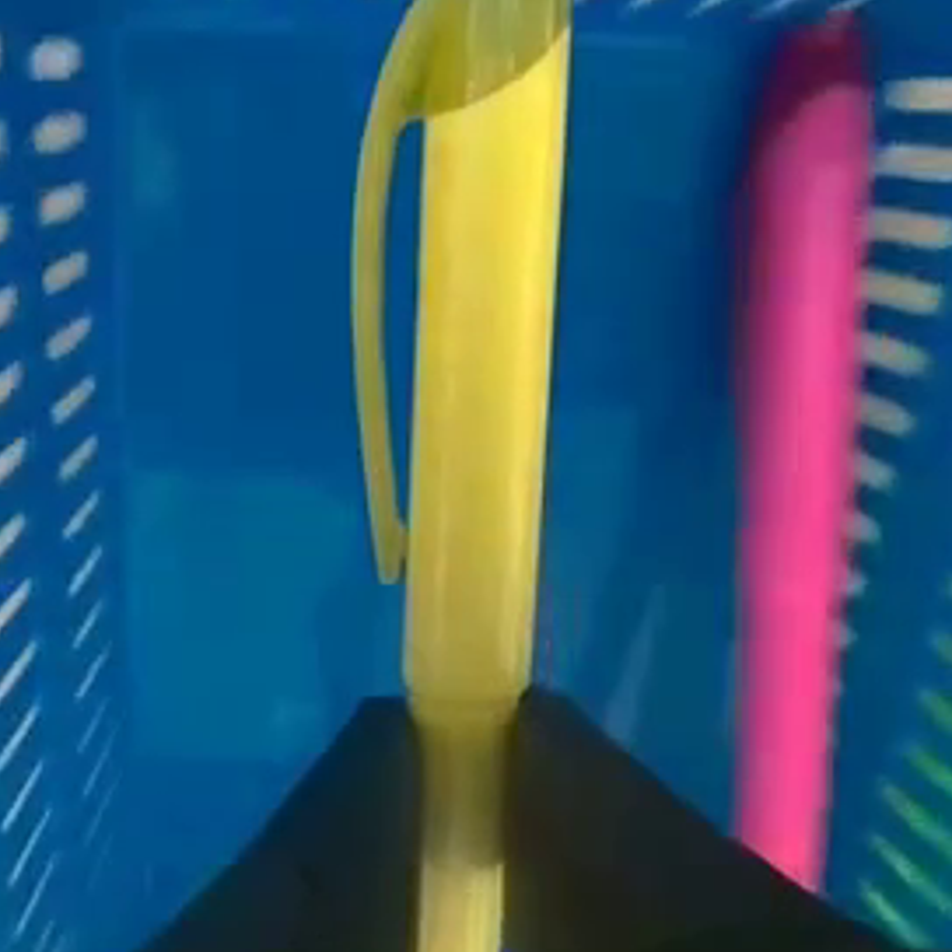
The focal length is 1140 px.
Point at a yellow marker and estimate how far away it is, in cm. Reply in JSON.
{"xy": [481, 334], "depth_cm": 9.0}
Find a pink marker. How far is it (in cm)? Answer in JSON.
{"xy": [799, 439], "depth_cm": 12.6}
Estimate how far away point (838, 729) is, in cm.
14.1
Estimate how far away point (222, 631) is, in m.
0.155
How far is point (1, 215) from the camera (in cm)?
10.2
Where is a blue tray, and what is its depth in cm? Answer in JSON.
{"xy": [176, 369], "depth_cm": 14.0}
